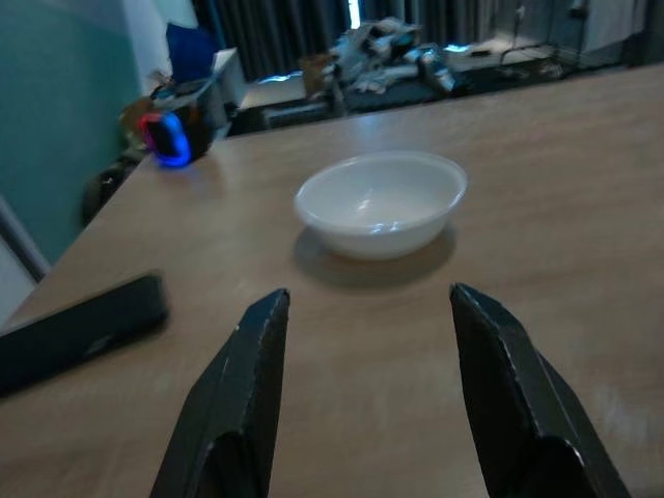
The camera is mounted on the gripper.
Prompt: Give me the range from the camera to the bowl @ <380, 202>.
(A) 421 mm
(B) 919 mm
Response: (A) 421 mm

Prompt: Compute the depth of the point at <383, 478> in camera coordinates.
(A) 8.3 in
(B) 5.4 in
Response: (A) 8.3 in

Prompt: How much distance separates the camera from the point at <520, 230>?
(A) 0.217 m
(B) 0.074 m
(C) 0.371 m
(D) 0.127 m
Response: (C) 0.371 m

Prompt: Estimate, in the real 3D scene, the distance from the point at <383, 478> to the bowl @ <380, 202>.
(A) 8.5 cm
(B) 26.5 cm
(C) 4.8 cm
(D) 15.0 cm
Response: (B) 26.5 cm

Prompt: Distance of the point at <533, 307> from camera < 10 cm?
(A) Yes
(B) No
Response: (B) No

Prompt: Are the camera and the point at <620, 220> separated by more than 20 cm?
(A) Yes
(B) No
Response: (A) Yes

